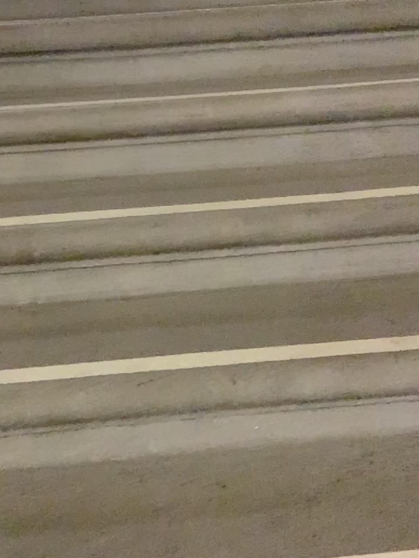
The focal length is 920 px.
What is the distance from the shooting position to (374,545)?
3.89 feet

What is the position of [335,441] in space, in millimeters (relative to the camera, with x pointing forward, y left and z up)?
(1419, -190, -246)

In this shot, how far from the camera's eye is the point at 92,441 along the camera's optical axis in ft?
4.46

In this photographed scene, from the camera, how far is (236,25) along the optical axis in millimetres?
2231

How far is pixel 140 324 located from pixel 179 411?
8.6 inches

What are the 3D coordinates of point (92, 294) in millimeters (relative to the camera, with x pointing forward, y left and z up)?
(1601, 203, -27)

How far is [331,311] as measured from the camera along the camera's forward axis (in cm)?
156

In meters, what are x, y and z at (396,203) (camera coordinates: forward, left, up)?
(1.69, -0.33, 0.14)

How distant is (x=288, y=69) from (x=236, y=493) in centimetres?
110

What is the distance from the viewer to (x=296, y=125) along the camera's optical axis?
6.34 ft

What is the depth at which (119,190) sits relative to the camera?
1.74m

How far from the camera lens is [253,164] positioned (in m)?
1.82

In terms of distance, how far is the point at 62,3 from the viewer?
218 centimetres

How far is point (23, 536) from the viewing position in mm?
1214
